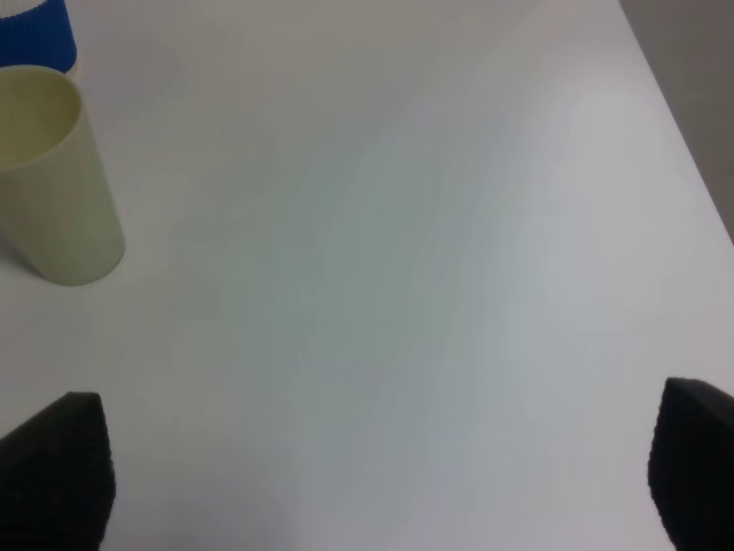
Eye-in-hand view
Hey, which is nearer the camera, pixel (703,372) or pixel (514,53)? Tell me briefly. Depth-wise, of pixel (703,372) and pixel (514,53), the nearer is pixel (703,372).
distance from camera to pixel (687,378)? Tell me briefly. The camera's distance to pixel (687,378) comes out to 0.373 m.
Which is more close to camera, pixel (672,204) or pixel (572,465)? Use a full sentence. Of pixel (672,204) and pixel (572,465), the lower depth value goes to pixel (572,465).
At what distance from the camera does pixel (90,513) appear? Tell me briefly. The camera's distance to pixel (90,513) comes out to 0.109 m.
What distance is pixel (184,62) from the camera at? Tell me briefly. The distance between the lens and pixel (184,62) is 0.526 m.
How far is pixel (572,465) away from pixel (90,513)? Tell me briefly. Pixel (572,465) and pixel (90,513) sit about 0.278 m from each other.
